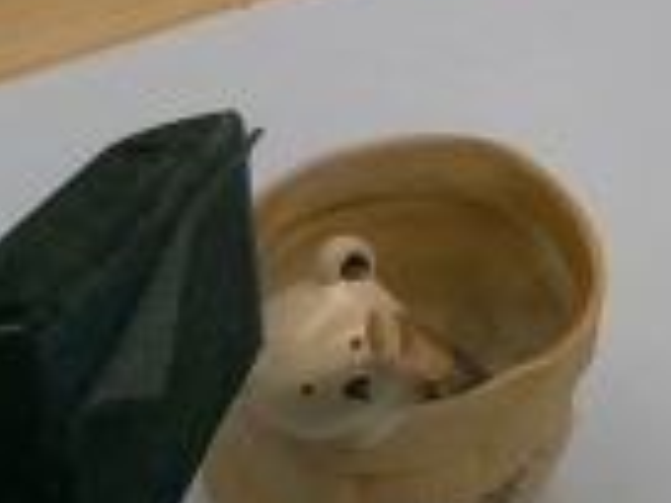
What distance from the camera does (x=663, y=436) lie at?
279mm

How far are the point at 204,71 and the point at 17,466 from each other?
29.8 centimetres

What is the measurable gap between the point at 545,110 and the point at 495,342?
0.106 meters

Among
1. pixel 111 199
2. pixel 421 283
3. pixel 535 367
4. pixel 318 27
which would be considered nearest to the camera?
pixel 111 199

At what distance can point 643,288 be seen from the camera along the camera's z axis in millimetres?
307

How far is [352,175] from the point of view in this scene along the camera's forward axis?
23.8 centimetres

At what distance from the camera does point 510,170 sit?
0.234 metres

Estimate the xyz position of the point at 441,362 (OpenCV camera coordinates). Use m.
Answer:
(0.017, 0.017, 0.170)

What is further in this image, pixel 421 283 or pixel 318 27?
pixel 318 27

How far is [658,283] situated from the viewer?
1.012ft

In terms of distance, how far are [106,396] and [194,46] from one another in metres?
0.305

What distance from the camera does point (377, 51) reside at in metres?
0.367

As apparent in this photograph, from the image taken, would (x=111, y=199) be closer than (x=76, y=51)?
Yes

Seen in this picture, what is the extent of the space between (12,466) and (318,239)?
0.176 metres

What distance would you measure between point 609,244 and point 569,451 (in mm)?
70

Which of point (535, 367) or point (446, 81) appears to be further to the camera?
point (446, 81)

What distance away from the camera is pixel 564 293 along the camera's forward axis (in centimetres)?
23.2

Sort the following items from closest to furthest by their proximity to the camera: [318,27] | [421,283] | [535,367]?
[535,367] < [421,283] < [318,27]

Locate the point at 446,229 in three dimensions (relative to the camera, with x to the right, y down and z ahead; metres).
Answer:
(0.027, -0.005, 0.255)

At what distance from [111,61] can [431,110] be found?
10.5 cm

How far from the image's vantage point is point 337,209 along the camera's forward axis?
9.61 inches

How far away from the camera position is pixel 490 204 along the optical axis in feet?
0.798

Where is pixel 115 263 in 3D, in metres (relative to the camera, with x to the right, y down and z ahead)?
(-0.014, 0.001, 0.077)
